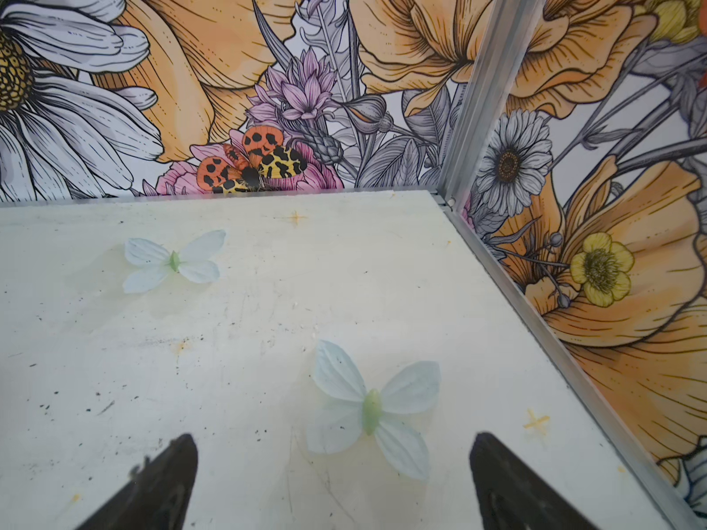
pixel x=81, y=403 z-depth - 19.4 cm
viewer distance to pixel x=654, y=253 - 26.2 cm
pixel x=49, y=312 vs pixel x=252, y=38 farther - pixel x=252, y=38
